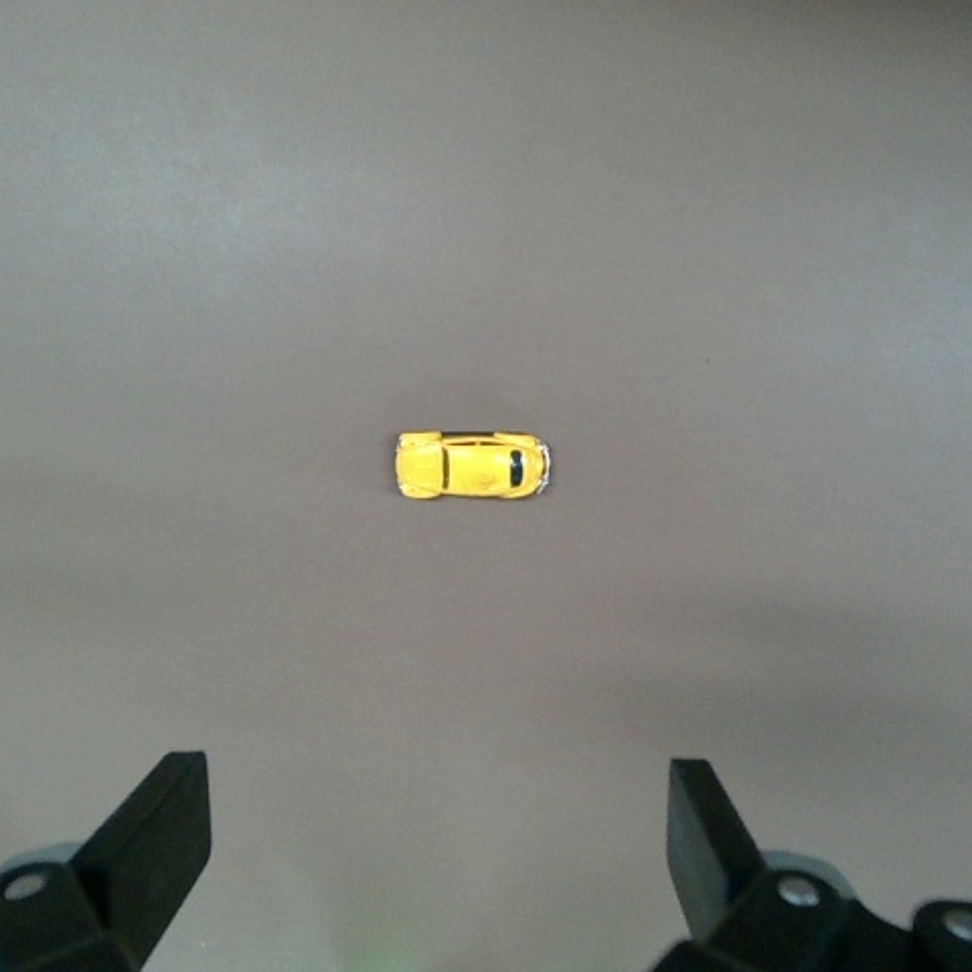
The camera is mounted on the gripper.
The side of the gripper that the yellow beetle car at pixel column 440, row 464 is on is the left.
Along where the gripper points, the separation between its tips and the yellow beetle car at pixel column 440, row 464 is 38.8 cm.
